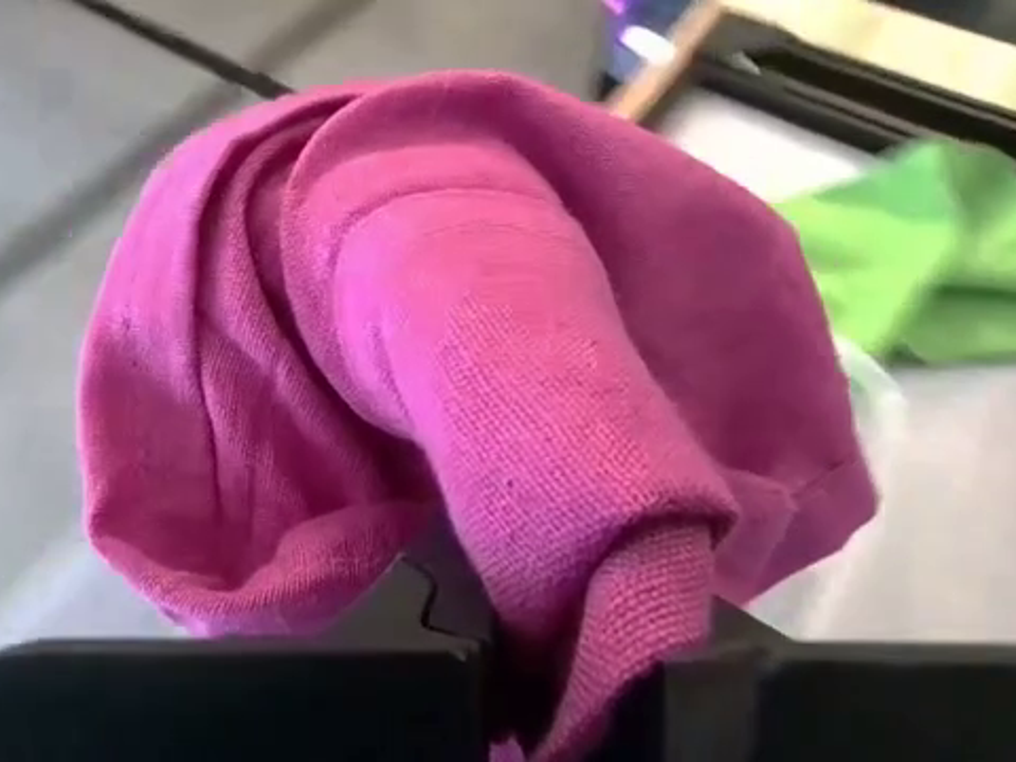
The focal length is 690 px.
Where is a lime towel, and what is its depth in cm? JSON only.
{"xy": [959, 267], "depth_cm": 39.1}
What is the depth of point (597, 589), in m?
0.066
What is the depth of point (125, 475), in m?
0.127
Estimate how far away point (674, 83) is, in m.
0.510
